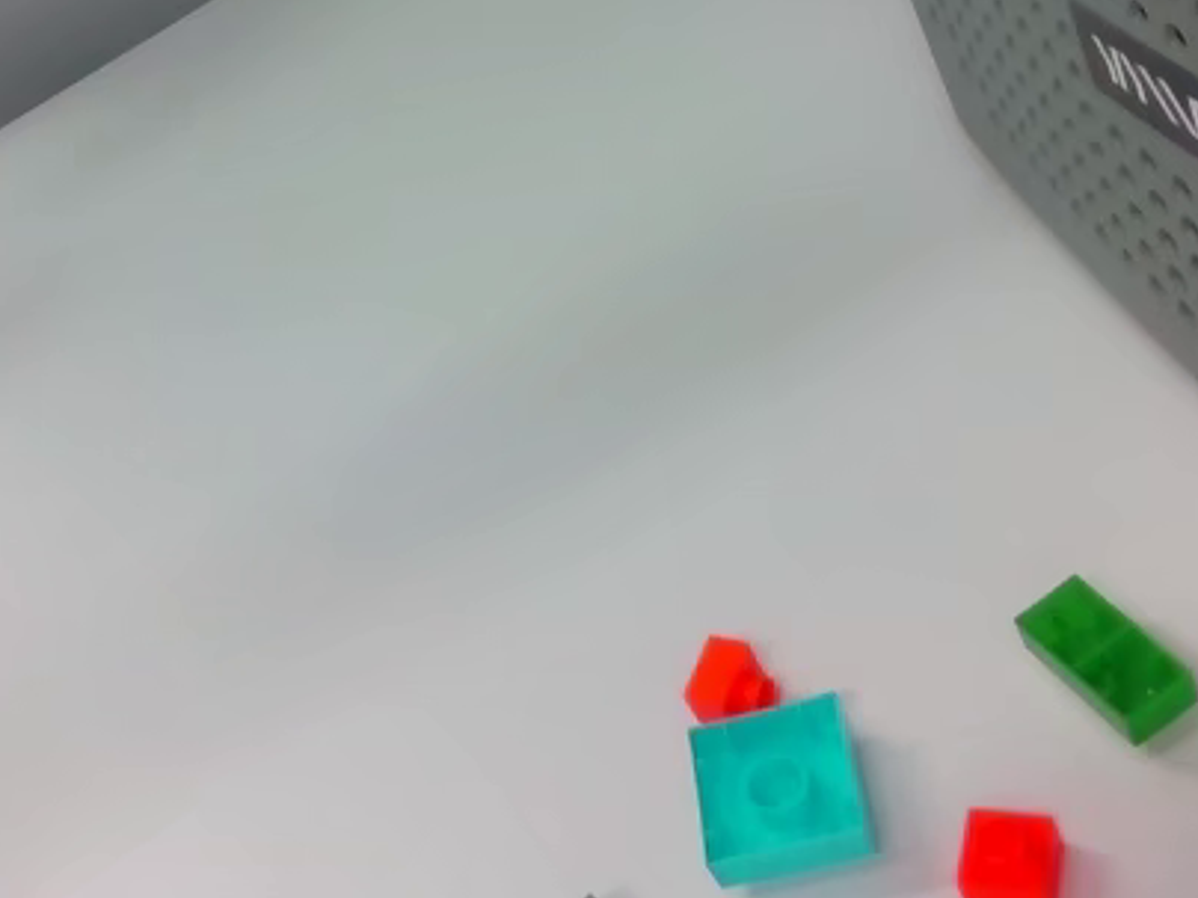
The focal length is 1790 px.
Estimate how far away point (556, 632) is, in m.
0.42
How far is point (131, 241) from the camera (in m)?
0.63
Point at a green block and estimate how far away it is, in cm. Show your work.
Location: (1107, 656)
Endpoints: (1079, 691), (1141, 623)
Apparent size = sqrt((1141 - 1079)^2 + (691 - 623)^2) = 92 px
True size ≈ 1.7 cm
Depth = focal length * true size / apparent size = 1790 * 1.7 / 92 = 33.1 cm
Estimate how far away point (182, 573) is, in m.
0.49
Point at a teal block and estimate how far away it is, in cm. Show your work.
Location: (775, 789)
Endpoints: (699, 812), (861, 775)
Apparent size = sqrt((861 - 699)^2 + (812 - 775)^2) = 166 px
True size ≈ 3.3 cm
Depth = focal length * true size / apparent size = 1790 * 3.3 / 166 = 35.6 cm
